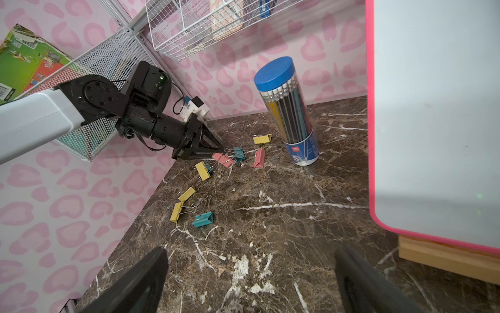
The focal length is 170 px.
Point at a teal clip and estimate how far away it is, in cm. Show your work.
Location: (204, 220)
Edge pixels: (191, 223), (212, 217)
Apparent size = sqrt((212 - 191)**2 + (223 - 217)**2) = 22 px
Physical size ~ 5.7 cm
Depth = focal length * physical size / apparent size = 170 * 5.7 / 22 = 44.0 cm
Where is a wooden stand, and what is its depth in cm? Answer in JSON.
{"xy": [435, 251], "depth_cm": 17.9}
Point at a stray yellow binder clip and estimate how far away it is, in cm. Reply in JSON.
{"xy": [174, 217], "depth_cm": 48.0}
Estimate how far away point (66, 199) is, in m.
0.52
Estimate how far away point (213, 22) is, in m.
0.36
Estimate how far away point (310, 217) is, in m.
0.32
